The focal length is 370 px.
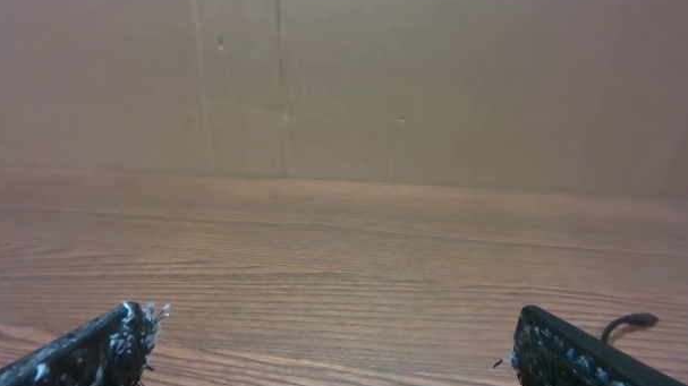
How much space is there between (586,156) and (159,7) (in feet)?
2.346

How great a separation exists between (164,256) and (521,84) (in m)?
0.550

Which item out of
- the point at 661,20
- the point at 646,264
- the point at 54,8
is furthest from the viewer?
the point at 54,8

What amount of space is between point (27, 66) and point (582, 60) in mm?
910

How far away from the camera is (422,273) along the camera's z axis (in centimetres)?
41.2

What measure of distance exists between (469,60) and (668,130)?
0.316 m

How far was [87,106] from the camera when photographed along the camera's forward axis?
65.2cm

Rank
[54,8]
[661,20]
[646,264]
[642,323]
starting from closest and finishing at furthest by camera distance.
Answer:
1. [642,323]
2. [646,264]
3. [661,20]
4. [54,8]

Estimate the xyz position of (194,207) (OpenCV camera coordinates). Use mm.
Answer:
(-227, 22, 554)

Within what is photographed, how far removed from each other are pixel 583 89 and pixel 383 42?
30.3 centimetres

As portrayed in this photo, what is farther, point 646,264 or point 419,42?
point 419,42

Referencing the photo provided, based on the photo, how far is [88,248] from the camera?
45.2 cm

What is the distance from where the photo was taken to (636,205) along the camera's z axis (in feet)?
1.826

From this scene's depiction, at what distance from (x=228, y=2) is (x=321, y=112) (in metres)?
0.217

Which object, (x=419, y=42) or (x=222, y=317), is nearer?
(x=222, y=317)

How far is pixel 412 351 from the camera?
316mm

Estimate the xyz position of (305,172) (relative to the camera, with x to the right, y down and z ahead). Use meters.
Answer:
(-0.069, -0.036, 0.652)

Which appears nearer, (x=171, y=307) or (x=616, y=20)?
(x=171, y=307)

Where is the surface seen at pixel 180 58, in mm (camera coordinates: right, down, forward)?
(-269, -223, 596)

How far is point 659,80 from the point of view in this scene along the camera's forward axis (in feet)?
1.722

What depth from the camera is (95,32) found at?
59.4 centimetres

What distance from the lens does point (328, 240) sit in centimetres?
47.2

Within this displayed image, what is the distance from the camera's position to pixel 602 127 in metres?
0.560
